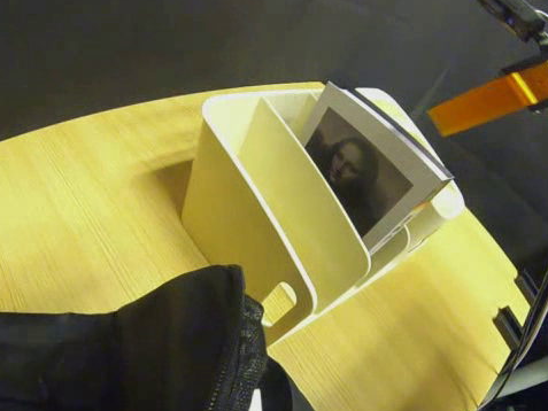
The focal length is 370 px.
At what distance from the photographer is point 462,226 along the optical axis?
2.218ft

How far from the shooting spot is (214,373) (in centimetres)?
11.6

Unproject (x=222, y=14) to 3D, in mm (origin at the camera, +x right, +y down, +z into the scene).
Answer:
(-52, -343, 500)

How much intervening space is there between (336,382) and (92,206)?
0.39 m

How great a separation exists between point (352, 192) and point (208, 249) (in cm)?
18.1

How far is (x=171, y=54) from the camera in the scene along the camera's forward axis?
0.53 meters

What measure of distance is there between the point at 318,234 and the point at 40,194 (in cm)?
35.8

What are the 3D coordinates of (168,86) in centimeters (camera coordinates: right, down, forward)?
(-16.5, -24.1, 59.3)

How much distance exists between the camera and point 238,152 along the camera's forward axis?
448 mm

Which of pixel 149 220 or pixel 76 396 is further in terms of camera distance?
pixel 149 220

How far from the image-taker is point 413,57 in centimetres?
82.1

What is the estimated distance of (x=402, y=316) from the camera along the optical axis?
48.0 cm

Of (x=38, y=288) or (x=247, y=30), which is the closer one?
(x=38, y=288)

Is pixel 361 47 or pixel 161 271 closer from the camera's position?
pixel 161 271

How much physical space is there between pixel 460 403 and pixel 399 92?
91.9cm

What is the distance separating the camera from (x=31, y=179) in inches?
16.96

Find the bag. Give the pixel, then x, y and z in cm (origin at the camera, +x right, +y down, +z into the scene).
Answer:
[37,395], at (-18.4, 16.8, 20.9)

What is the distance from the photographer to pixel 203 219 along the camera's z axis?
1.353 ft
